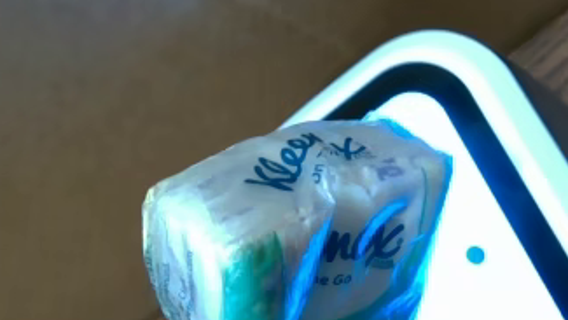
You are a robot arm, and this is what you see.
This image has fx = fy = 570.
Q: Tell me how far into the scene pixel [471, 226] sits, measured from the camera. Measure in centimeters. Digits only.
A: 12.4
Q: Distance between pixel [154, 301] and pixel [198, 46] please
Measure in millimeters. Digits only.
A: 215
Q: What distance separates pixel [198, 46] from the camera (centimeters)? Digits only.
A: 18.2
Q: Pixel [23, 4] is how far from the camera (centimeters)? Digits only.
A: 15.4
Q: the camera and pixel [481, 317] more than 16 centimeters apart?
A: No.
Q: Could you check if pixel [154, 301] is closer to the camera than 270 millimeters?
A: No.
